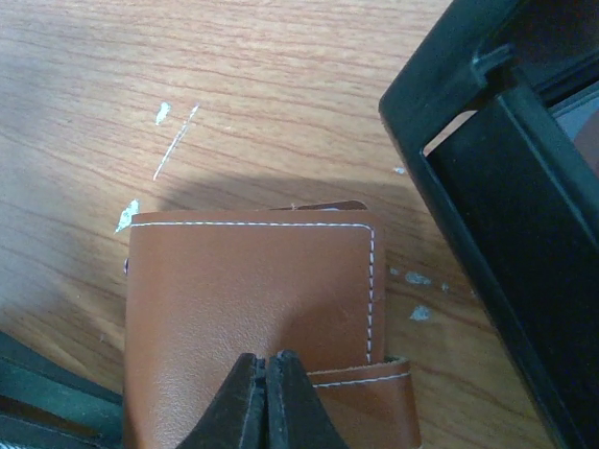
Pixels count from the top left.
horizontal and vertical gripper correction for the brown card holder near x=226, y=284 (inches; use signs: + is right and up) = -0.5, 0.3
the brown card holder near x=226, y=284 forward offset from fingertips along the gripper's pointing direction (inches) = 1.0
